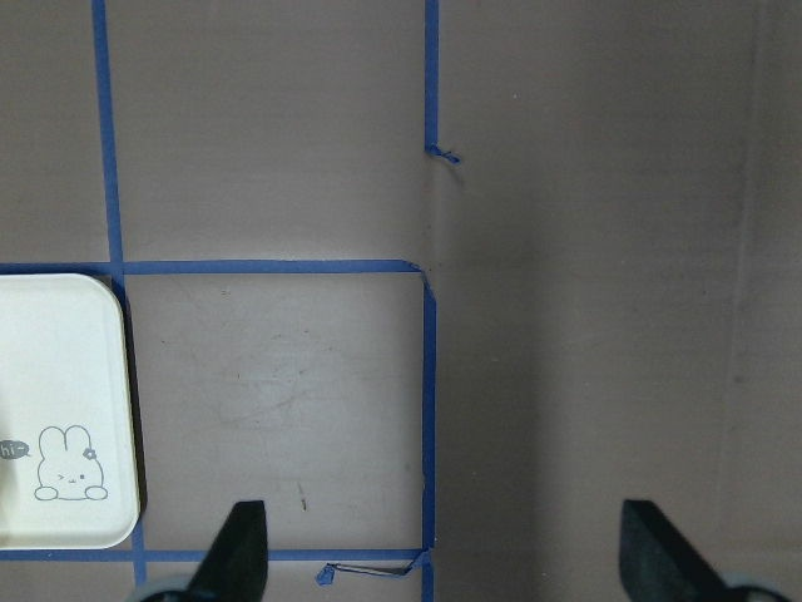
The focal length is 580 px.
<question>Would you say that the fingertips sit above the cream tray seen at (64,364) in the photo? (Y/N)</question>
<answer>N</answer>
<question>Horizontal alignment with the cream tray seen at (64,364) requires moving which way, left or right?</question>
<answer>Left</answer>
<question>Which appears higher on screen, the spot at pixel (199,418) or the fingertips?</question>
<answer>The spot at pixel (199,418)</answer>
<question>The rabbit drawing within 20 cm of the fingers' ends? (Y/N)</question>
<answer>N</answer>
